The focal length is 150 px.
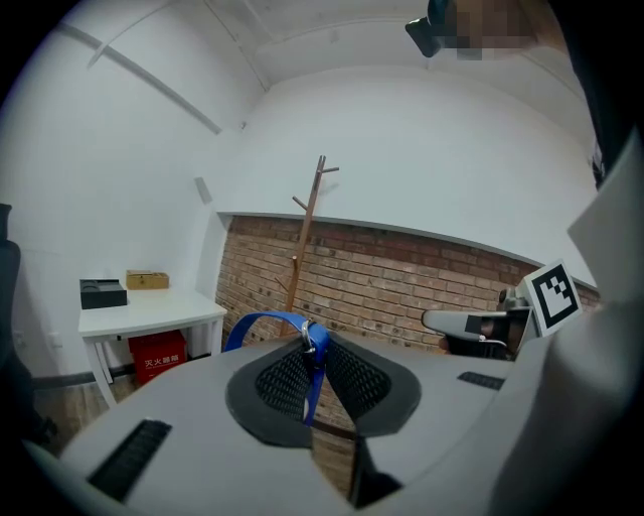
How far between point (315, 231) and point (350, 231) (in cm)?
21.9

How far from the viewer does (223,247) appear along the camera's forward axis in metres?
1.181

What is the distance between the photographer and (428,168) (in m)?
0.620

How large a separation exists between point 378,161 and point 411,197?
263 millimetres

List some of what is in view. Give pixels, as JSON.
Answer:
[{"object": "blue strap", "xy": [240, 330]}]

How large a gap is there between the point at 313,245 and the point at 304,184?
0.365 metres

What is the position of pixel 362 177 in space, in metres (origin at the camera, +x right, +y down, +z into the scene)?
(0.221, -0.430, 0.724)

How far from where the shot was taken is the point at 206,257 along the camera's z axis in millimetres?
1058

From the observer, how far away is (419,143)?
64.0 cm

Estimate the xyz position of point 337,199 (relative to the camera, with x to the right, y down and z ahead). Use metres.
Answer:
(0.088, -0.317, 0.756)

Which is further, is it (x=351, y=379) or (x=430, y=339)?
(x=430, y=339)

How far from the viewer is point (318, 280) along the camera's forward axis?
2.938 ft

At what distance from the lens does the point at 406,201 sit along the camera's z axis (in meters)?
0.649

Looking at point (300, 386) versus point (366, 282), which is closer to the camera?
point (300, 386)

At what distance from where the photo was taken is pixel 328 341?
3.79 inches

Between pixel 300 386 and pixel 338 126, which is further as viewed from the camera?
pixel 338 126

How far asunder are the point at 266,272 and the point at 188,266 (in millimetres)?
663

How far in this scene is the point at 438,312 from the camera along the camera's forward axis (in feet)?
0.526
